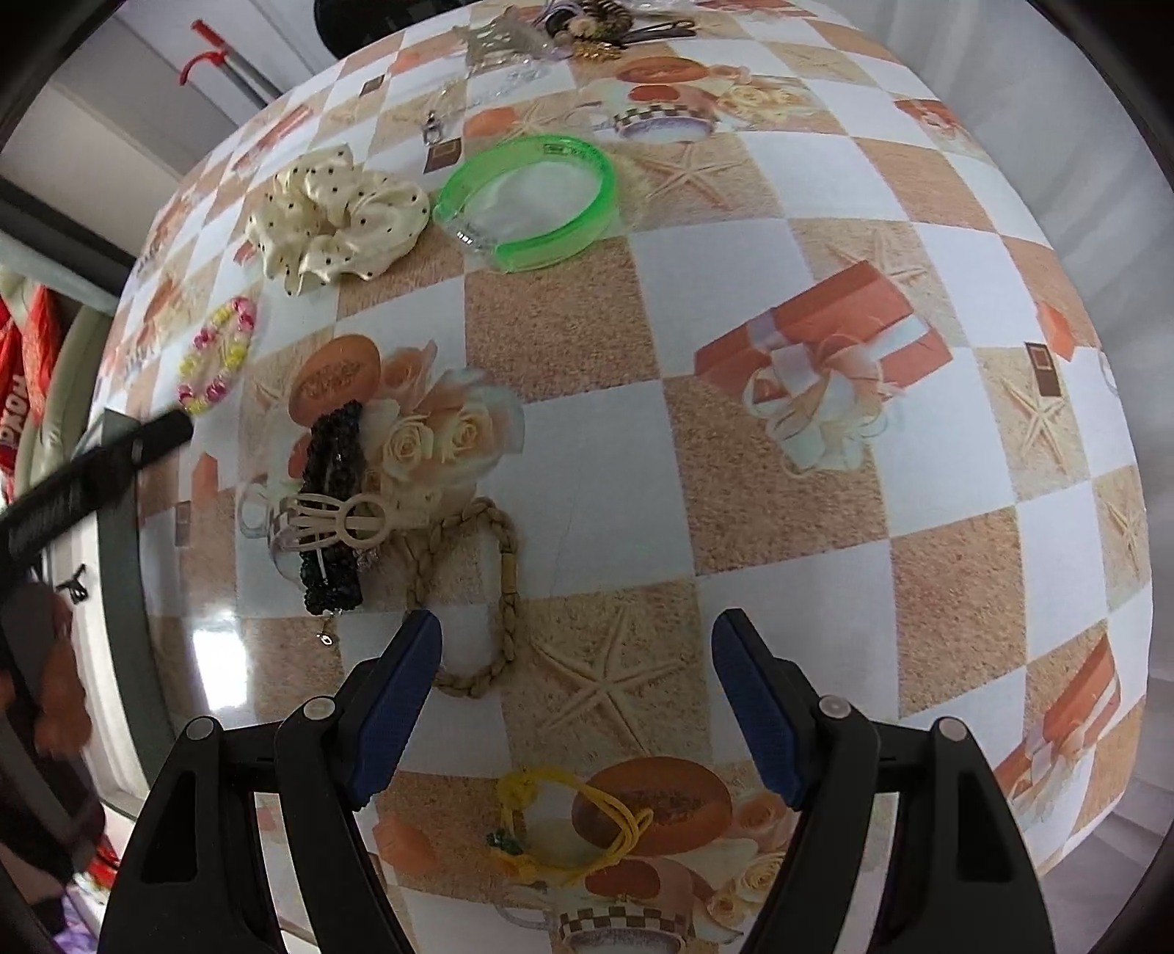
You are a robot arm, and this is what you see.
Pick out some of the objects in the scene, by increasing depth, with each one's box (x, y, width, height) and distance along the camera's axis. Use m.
- beige hair clip: [281, 493, 134, 59], 0.138 m
- green plastic bangle: [433, 135, 184, 137], 0.144 m
- brown braided bracelet: [393, 497, 125, 202], 0.150 m
- black beaded bracelet: [300, 401, 64, 215], 0.150 m
- cream polka dot scrunchie: [246, 145, 184, 150], 0.155 m
- pink yellow beaded bracelet: [178, 296, 78, 119], 0.185 m

